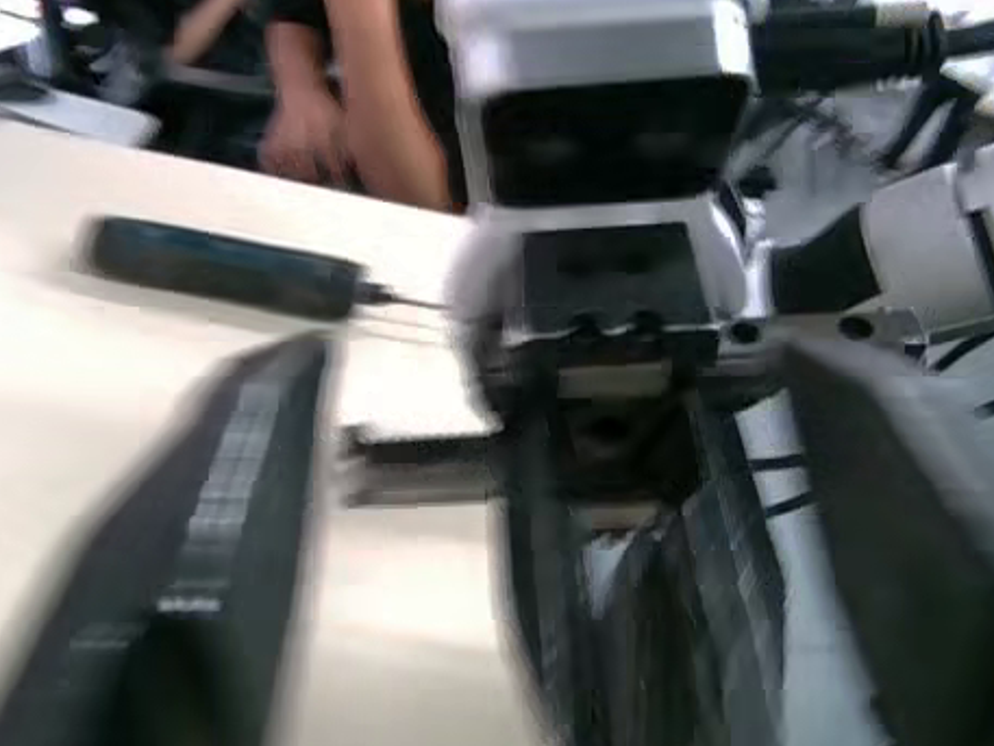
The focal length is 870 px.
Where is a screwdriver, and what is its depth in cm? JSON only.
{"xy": [131, 251], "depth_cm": 50.4}
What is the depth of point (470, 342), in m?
0.162
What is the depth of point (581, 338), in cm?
14.4
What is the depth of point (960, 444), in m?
0.070
